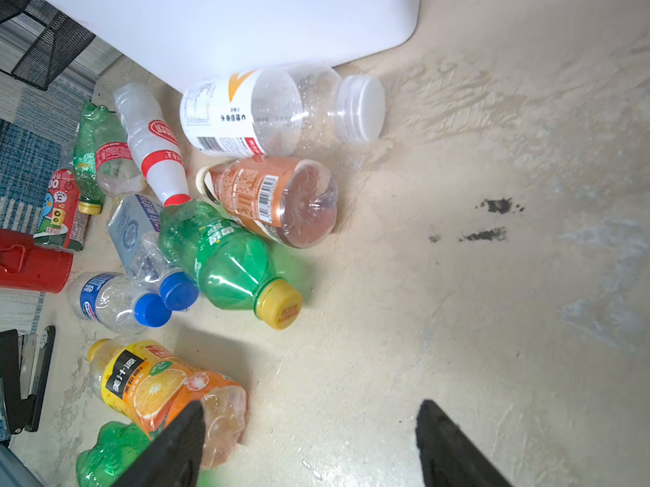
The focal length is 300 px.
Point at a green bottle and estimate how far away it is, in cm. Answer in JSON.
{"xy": [223, 256], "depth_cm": 21.8}
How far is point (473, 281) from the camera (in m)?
0.175
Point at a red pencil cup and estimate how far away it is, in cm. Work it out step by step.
Pixel: (20, 265)
Endpoints: (15, 288), (26, 234)
Size in the image = √((26 − 15)² + (288 − 234)²) = 55 px
Actual size ≈ 8.3 cm
Distance = focal length × actual size ÷ size in the image = 300 × 8.3 ÷ 55 = 45.3 cm
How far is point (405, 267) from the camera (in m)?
0.199
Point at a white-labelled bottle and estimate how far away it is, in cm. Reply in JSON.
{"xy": [290, 109], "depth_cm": 22.1}
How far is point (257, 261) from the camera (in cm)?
22.3
